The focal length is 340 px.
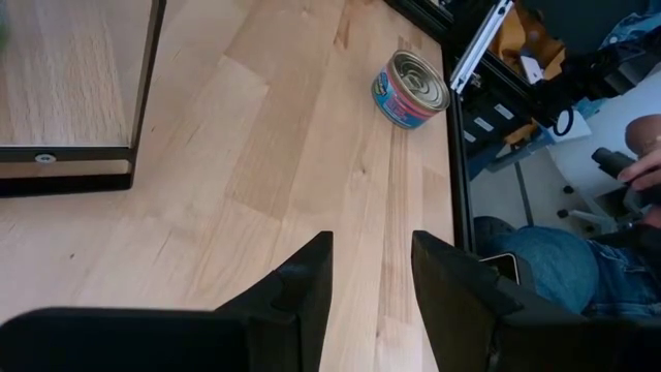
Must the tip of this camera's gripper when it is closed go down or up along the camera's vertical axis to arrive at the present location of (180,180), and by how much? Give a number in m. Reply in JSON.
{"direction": "up", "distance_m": 0.025}

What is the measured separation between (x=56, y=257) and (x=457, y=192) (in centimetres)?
35.9

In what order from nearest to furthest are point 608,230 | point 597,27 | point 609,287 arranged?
point 609,287 → point 597,27 → point 608,230

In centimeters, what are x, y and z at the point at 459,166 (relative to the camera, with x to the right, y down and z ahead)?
(15.4, -2.8, 41.0)

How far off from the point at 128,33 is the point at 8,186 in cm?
13.9

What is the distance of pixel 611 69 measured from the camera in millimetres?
524

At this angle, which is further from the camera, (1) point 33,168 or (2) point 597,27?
(2) point 597,27

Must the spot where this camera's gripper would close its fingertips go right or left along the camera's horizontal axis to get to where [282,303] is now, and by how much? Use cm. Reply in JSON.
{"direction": "left", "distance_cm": 1.9}

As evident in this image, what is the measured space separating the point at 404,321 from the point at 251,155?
0.179m

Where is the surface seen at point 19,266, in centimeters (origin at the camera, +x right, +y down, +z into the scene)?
(-15.1, 3.7, 15.9)

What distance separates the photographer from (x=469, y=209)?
15.02 inches

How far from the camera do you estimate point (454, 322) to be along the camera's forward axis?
7.4 cm

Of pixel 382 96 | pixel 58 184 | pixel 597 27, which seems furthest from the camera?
pixel 597 27

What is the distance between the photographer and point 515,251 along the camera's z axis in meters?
0.463

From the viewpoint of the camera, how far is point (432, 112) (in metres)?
0.366

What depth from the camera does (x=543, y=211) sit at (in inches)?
85.36

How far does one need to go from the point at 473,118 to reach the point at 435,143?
29.0cm

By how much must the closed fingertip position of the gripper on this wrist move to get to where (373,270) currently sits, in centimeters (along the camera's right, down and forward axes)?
(2.2, 4.7, 16.4)

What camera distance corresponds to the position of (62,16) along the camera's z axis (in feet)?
0.591

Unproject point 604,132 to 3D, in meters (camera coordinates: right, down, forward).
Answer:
(1.951, -0.410, 2.384)

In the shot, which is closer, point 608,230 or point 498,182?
point 498,182

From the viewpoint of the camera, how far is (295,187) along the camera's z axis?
268 mm

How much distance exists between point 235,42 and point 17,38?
0.547 feet

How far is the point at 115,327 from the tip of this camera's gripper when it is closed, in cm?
8.2

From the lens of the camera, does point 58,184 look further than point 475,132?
No

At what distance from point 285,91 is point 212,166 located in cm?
11.3

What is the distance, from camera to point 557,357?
1.78 inches
